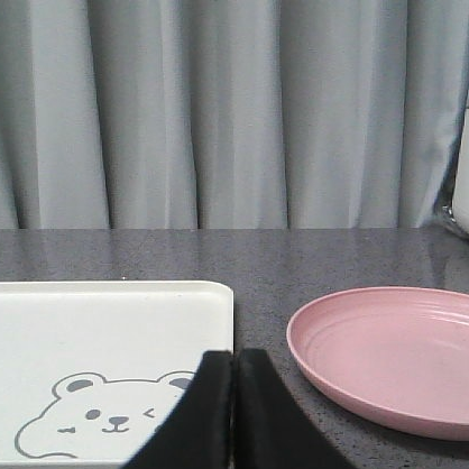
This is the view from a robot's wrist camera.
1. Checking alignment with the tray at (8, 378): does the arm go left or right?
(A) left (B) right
A
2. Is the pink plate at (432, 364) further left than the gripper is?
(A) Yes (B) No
B
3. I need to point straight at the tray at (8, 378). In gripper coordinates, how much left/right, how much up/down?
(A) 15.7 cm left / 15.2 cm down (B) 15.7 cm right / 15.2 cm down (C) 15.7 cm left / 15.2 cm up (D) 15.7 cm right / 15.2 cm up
A
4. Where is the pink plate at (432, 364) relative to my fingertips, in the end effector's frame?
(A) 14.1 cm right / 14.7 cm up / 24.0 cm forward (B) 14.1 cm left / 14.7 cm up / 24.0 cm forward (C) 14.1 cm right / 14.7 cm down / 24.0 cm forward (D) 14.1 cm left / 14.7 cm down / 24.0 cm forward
C
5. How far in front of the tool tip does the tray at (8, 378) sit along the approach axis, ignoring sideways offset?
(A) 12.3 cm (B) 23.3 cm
B
